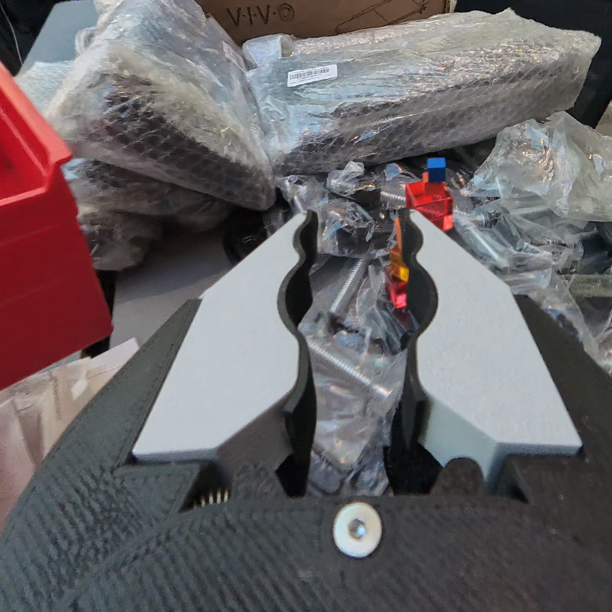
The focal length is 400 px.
Prompt: distance camera the surface at 357,259
No need to be exact. Say it as you would aloud.
Response: thirty-five centimetres

Prompt: Does the gap between the lens and the surface at 245,478 exceed 20 centimetres? Write 1 for yes and 0 for no.
Response: 0

Prompt: Would the surface at 14,105 be farther from the viewpoint than the surface at 33,173? Write 1 for yes and 0 for no.
Response: 0

Prompt: Quick check: how far is the surface at 14,105 from the surface at 357,259? No need to be exact. Say it as you would aloud.
Response: twenty-five centimetres

Prompt: What distance is the surface at 474,403 from the camera at? No need to be exact. Say it as you would aloud.
Response: seven centimetres

